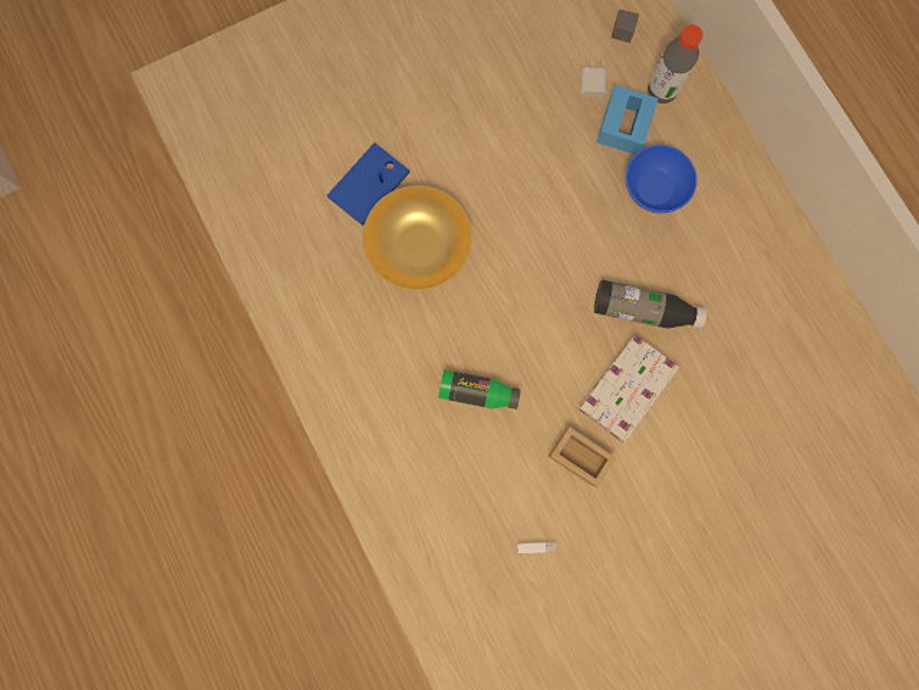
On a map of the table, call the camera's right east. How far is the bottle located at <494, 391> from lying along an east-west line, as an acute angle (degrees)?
Approximately 11°

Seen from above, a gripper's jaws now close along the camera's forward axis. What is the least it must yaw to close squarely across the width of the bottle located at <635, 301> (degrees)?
Approximately 12°

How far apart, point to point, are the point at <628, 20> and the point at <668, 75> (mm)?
Approximately 133 millimetres

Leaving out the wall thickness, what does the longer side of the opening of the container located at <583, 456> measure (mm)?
Approximately 61 millimetres

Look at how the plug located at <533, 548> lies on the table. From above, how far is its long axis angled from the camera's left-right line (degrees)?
Approximately 3°

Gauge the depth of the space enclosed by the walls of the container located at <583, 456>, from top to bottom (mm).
Approximately 31 millimetres

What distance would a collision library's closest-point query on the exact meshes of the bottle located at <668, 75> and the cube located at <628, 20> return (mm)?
Approximately 68 millimetres

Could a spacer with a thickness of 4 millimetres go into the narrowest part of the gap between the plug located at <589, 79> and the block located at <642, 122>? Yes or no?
Yes

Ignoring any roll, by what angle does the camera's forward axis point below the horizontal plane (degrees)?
Approximately 80°

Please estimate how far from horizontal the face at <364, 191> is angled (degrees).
Approximately 0°

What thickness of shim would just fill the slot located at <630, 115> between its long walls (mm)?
Approximately 21 millimetres

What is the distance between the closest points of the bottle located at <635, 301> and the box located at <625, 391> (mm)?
Approximately 18 millimetres

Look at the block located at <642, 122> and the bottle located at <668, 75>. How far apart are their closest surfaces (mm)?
Approximately 16 millimetres

